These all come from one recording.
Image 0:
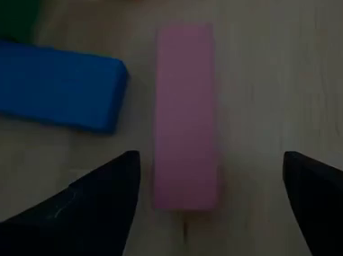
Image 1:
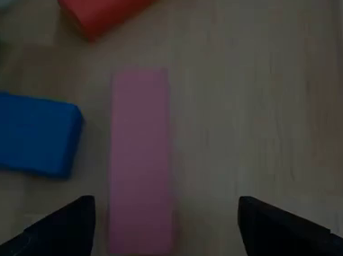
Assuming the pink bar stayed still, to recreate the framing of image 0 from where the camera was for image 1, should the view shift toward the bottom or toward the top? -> toward the bottom
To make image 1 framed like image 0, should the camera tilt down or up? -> down
